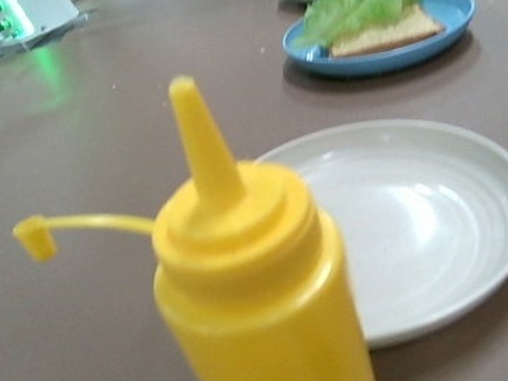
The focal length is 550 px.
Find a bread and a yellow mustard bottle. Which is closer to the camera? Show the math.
Bread: pixel (414, 27), depth: about 53.1 cm
Yellow mustard bottle: pixel (251, 288), depth: about 11.1 cm
Compare the depths: 11.1 < 53.1
Closer to the camera: yellow mustard bottle
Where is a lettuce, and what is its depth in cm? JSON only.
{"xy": [339, 13], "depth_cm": 57.2}
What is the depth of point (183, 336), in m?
0.120
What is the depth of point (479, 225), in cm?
30.5
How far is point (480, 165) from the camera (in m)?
0.340
